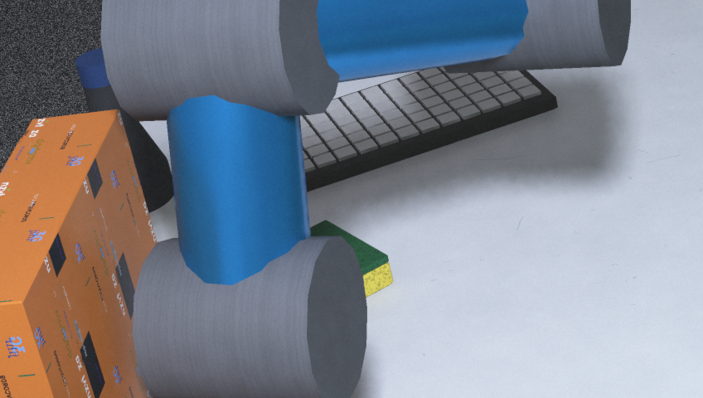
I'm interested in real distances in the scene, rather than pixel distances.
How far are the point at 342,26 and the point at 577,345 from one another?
393 mm

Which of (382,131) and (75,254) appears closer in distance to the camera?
(75,254)

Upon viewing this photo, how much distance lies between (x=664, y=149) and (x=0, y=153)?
1892mm

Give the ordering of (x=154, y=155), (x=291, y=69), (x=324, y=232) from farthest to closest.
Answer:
(x=324, y=232)
(x=154, y=155)
(x=291, y=69)

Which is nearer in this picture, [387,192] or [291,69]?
[291,69]

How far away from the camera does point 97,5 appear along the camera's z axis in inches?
148.25

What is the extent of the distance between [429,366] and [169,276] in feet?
1.152

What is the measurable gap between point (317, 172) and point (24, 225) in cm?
63.2

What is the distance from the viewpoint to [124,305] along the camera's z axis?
42.76 inches

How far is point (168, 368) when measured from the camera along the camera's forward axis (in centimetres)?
105.4

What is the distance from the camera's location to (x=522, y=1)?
1116 millimetres

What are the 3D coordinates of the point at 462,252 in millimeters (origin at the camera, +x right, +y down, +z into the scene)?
(86, 41, 1490)

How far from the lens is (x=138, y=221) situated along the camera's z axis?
1125 mm

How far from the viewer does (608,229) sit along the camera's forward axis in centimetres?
147.8

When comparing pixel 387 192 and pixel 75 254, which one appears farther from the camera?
pixel 387 192

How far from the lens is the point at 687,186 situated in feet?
4.956

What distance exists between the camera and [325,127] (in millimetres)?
1687

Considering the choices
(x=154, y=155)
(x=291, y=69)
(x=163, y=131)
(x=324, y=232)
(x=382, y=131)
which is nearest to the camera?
(x=291, y=69)

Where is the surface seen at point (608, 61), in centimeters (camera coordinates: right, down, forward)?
(15.1, -8.1, 113.5)

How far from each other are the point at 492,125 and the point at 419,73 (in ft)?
0.398

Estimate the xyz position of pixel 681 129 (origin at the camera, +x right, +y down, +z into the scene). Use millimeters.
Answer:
(273, -57, 1592)

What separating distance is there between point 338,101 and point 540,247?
0.322 metres

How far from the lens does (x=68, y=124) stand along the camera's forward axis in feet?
3.631
